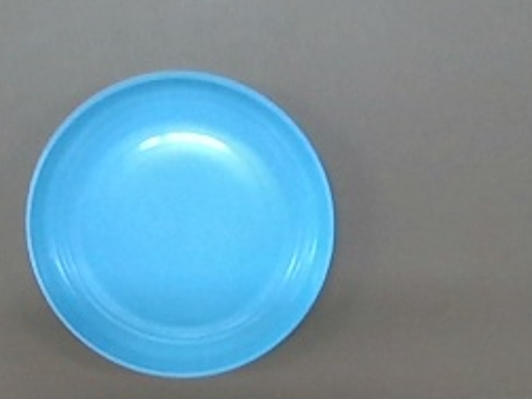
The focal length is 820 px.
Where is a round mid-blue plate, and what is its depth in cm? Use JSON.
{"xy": [178, 203], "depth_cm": 54.1}
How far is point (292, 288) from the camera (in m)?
0.540
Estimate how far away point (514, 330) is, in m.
0.566
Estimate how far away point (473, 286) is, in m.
0.560
